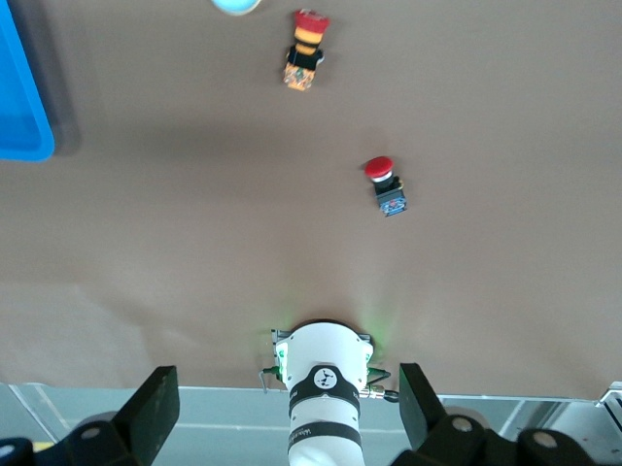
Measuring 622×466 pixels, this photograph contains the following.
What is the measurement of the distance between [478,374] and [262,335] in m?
0.456

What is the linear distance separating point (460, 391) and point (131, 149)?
79.5 centimetres

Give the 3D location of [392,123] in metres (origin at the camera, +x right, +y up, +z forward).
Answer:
(0.100, 0.140, 0.475)

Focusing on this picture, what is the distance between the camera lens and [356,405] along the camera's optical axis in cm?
61.2

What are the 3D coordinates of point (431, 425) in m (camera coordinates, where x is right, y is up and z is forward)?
(0.035, -0.058, 0.113)

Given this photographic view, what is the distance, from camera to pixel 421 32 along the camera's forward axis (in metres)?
0.414

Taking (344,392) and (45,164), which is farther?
(344,392)

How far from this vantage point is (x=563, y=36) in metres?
0.412

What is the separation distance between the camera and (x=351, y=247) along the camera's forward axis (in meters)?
0.592

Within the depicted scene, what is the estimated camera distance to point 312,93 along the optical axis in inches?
17.95

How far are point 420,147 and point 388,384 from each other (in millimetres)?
546

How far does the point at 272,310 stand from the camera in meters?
0.682

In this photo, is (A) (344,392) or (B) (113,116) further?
(A) (344,392)

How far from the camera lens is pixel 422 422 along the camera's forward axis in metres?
0.116

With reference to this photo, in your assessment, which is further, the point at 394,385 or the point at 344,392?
the point at 394,385

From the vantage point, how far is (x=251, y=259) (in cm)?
61.2

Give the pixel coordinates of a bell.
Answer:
(236, 5)

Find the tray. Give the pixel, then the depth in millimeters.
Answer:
(21, 116), 480 millimeters

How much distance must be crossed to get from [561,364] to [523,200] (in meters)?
0.431
